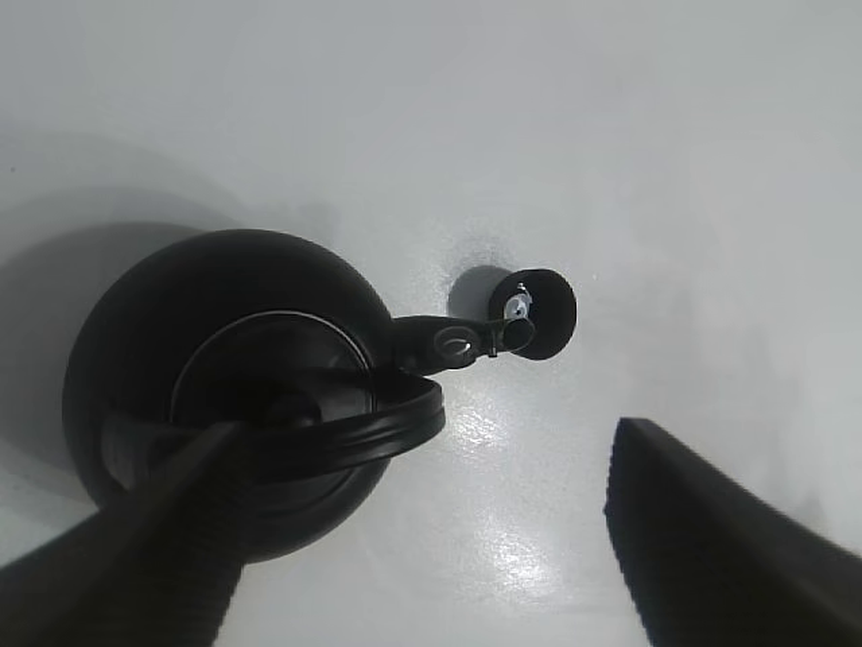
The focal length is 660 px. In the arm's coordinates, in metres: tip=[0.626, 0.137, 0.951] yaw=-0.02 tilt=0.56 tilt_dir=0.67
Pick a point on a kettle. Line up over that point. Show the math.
Kettle: pixel (216, 390)
Where the gripper would land: (271, 381)
Gap right in the image ≈ -0.017 m
Gap up in the image ≈ -0.002 m
Image right, in the arm's axes = (cos(yaw), sin(yaw)) = (cos(-0.02), sin(-0.02)) = (1.000, -0.020)
Image up, in the arm's axes = (-sin(yaw), cos(yaw)) = (0.020, 1.000)
Move = gap right · image right + gap up · image up = -0.017 · (1.000, -0.020) + (-0.002) · (0.020, 1.000) = (-0.017, -0.002) m
Goal = tip + move = (0.626, 0.137) + (-0.017, -0.002) = (0.609, 0.135) m
Length of the move = √((-0.017)² + (-0.002)²) = 0.017 m
Lined up before the move (within 0.02 m)? 0.017 < 0.02, so yes
